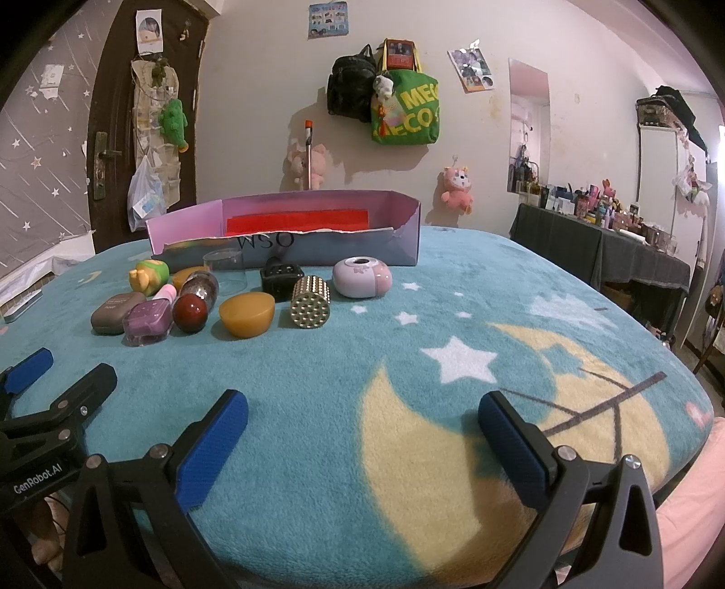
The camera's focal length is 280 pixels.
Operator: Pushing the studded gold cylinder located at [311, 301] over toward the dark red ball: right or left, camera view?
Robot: left
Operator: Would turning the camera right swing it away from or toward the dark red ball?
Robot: away from
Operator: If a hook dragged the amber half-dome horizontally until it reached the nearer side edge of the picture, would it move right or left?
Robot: left
